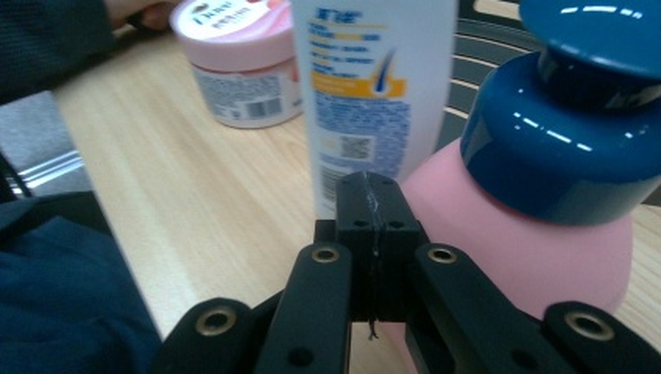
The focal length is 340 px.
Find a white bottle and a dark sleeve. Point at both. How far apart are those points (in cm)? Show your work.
White bottle: pixel (374, 44), depth ≈ 10.9 cm
Dark sleeve: pixel (56, 31), depth ≈ 28.2 cm
Gap across the image ≈ 25.8 cm
Depth gap = 28.2 − 10.9 = 17.3 cm
Distance = √(gap across the image² + depth gap²) = √(25.8² + 17.3²) = 31.1 cm
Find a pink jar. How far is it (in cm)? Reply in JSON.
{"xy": [234, 35], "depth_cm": 21.3}
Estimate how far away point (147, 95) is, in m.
0.293
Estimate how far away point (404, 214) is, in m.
0.085
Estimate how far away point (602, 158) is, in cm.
7.7
